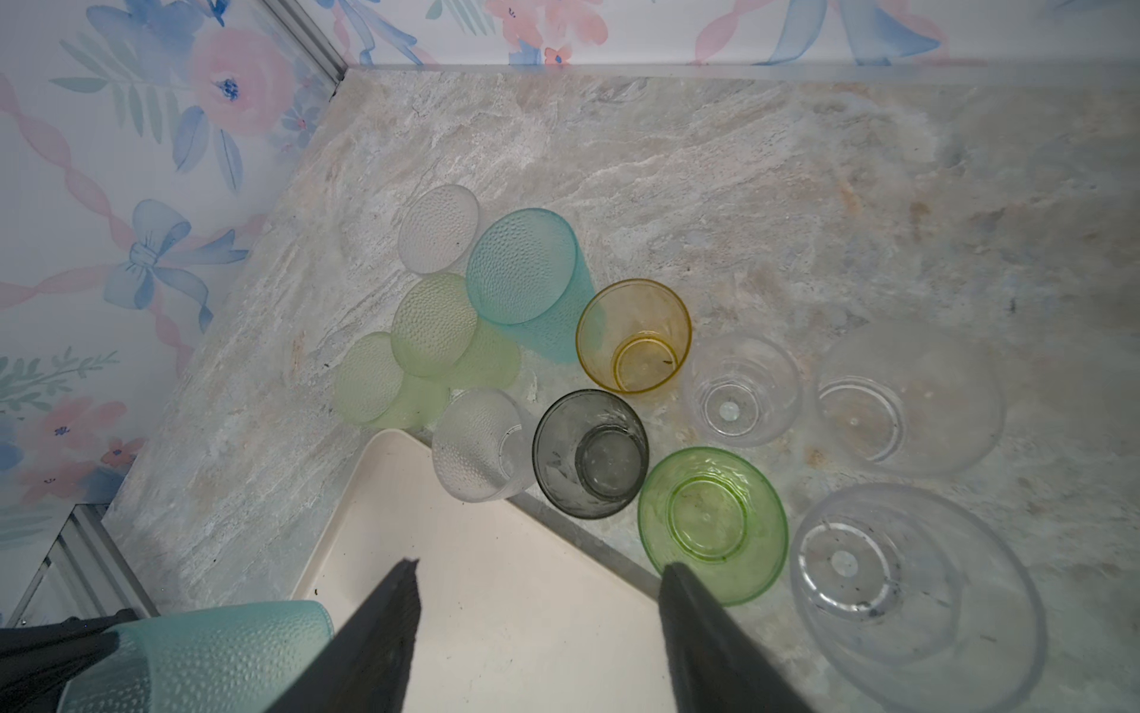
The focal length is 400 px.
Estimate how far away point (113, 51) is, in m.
0.48
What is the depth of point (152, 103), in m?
0.52
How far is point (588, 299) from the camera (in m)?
0.28
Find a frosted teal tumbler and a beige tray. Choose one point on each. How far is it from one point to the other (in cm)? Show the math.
Frosted teal tumbler: pixel (528, 273), depth ≈ 26.2 cm
Beige tray: pixel (540, 634), depth ≈ 29.6 cm
Difference in the image plane ≈ 24.3 cm
Depth difference = 29.6 - 26.2 = 3.4 cm
Straight-line distance = √(difference in the image plane² + depth difference²) = √(24.3² + 3.4²) = 24.5 cm
